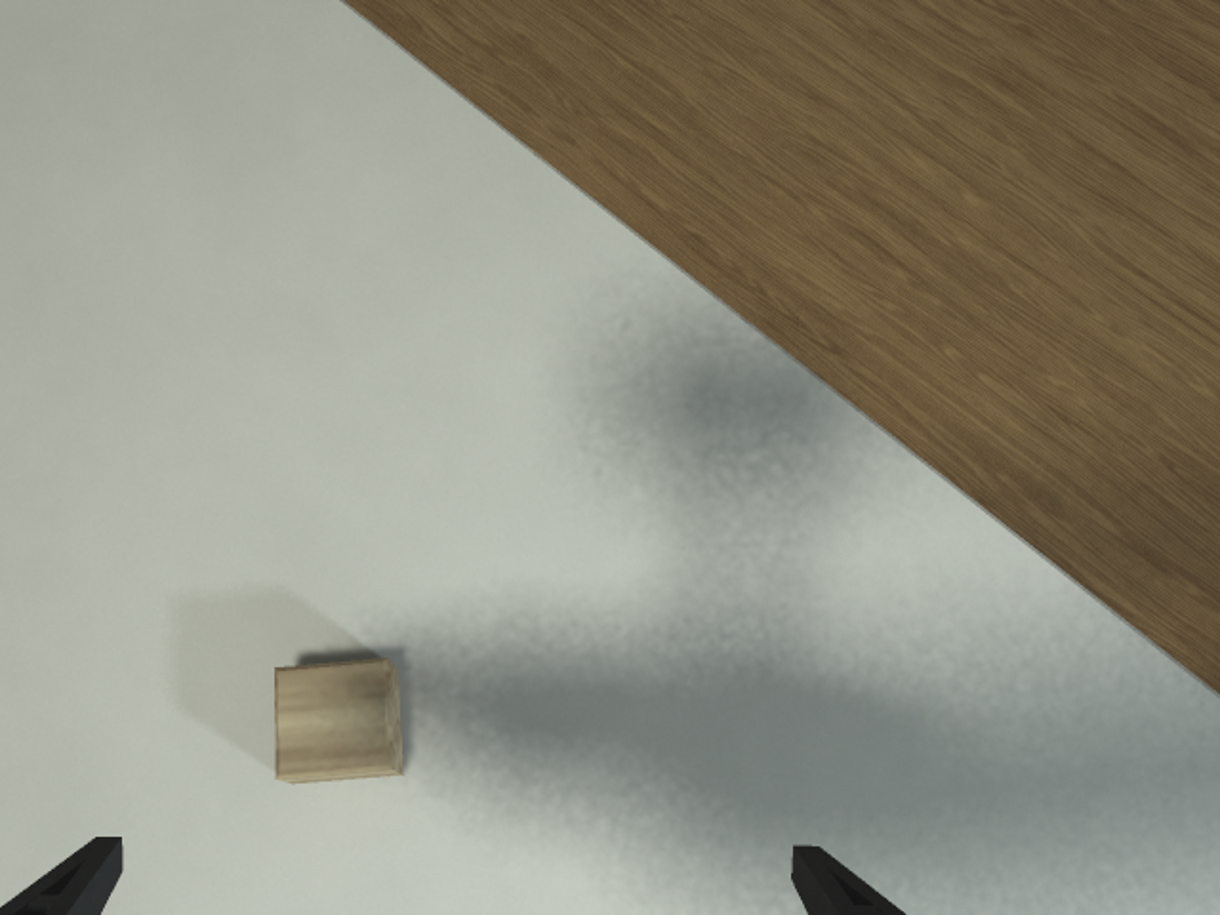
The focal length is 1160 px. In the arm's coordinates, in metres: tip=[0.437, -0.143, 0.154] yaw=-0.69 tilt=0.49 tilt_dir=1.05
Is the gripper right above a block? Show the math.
Block: at (338, 721)
Spot straight below the gripper: (512, 860)
Error right in the image: about -0.047 m
Error up in the image: about 0.035 m
Image right, in the arm's axes = (cos(yaw), sin(yaw)) = (cos(-0.69), sin(-0.69)) = (0.771, -0.637)
Image up, in the arm's axes = (-sin(yaw), cos(yaw)) = (0.637, 0.771)
Move = error right * image right + error up * image up = -0.047 * (0.771, -0.637) + 0.035 * (0.637, 0.771) = (-0.014, 0.057) m
New position = tip + move = (0.437, -0.143) + (-0.014, 0.057) = (0.423, -0.086) m
Distance to move = sqrt((-0.014)^2 + 0.057^2) = 0.059 m
Lined up (within 0.02 m)? 0.059 >= 0.02, so no
